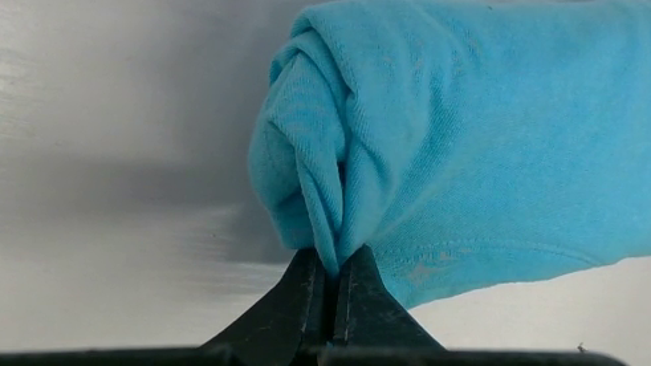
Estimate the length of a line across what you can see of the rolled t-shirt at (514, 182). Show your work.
Actual span ≈ 9.2 cm
Edges: (513, 3), (515, 281)
Span in pixels = √((515 - 513)² + (281 - 3)²) = 278 px
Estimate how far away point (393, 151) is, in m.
0.126
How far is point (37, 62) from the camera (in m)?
0.125
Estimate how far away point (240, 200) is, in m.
0.165
